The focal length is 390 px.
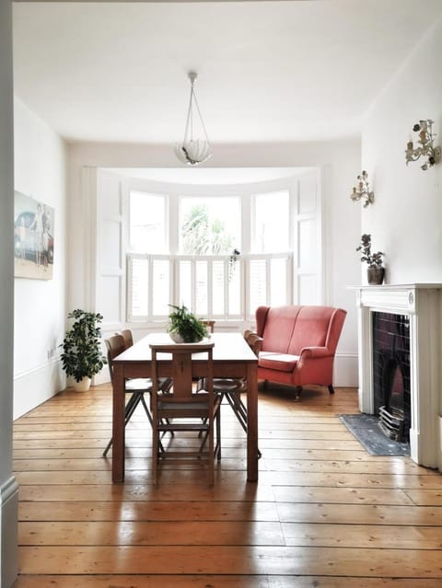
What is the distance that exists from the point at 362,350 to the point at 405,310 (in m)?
1.16

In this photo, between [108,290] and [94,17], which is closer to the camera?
[94,17]

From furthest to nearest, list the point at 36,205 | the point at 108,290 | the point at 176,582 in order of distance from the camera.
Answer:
the point at 108,290
the point at 36,205
the point at 176,582

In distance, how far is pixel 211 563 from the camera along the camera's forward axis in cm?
171

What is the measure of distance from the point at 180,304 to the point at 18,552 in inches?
163

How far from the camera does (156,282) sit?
5758 millimetres

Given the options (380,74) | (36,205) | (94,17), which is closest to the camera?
(94,17)

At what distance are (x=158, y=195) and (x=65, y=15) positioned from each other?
3.28 meters

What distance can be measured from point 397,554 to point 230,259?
14.6ft

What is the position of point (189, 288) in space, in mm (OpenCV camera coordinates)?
(-473, -82, 5848)

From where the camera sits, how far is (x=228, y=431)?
3436 mm

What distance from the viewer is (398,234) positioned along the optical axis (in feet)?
11.2

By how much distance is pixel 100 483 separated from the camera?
96.7 inches

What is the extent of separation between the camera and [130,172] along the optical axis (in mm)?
5375

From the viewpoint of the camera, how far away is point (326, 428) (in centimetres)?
350

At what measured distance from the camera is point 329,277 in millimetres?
4980

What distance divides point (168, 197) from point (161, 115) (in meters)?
1.83

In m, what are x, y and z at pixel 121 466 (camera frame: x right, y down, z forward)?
(-0.63, 1.09, 2.47)

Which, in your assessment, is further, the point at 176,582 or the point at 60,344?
the point at 60,344

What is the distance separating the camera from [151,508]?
7.09 feet

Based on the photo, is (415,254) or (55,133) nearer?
(415,254)

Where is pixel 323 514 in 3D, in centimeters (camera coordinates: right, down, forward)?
(55, 118, 211)

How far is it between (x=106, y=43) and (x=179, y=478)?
319 centimetres
